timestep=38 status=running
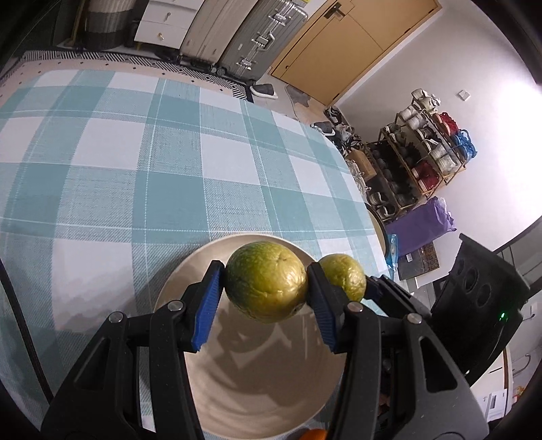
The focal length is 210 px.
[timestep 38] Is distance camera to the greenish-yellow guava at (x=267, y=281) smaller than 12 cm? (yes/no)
yes
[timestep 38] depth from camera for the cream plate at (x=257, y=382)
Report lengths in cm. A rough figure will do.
I'd say 14 cm.
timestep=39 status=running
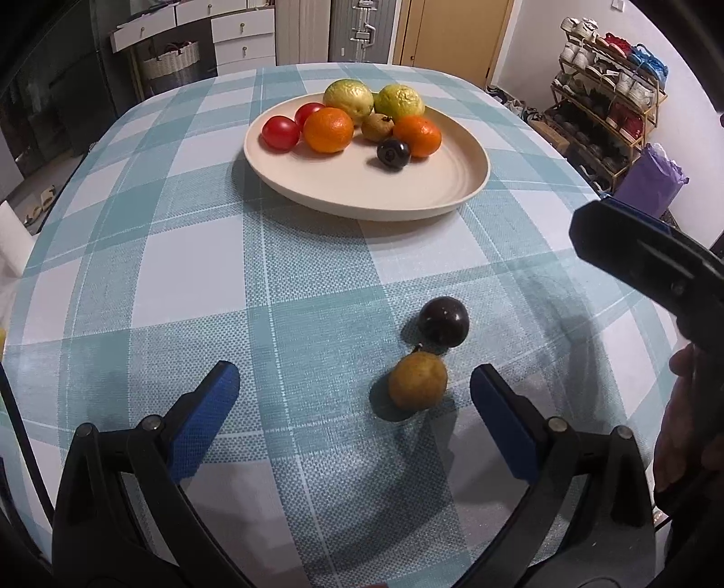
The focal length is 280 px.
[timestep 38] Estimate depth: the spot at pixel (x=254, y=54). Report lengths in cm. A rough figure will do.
Looks like 112 cm.
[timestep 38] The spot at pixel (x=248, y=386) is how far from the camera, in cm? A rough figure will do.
Roughly 13 cm.
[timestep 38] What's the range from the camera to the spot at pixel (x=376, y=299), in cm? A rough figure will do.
I'd say 16 cm.
